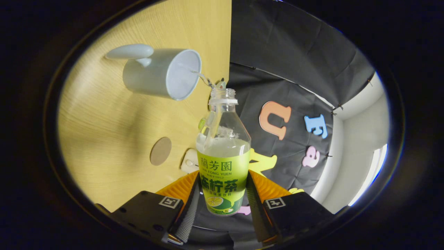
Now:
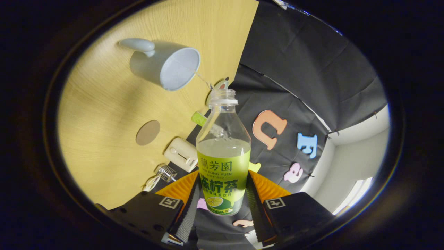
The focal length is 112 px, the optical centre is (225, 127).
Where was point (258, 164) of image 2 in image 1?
[274, 156]
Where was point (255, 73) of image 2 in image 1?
[246, 68]
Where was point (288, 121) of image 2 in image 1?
[292, 107]
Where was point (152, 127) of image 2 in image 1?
[163, 144]
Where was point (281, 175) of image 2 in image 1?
[299, 161]
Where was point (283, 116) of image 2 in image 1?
[285, 103]
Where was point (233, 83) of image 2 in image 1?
[229, 82]
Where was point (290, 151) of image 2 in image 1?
[301, 136]
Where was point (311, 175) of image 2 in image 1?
[329, 155]
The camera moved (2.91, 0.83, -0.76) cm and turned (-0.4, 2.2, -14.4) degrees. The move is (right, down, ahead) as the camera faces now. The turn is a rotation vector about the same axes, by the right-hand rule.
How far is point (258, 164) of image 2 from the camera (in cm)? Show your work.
Same point in image 1: (274, 156)
Lens distortion: too large to triangulate
Estimated depth ≈ 85.5 cm
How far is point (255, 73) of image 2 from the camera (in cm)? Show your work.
Same point in image 1: (246, 68)
Lens distortion: too large to triangulate
Estimated depth ≈ 85.8 cm
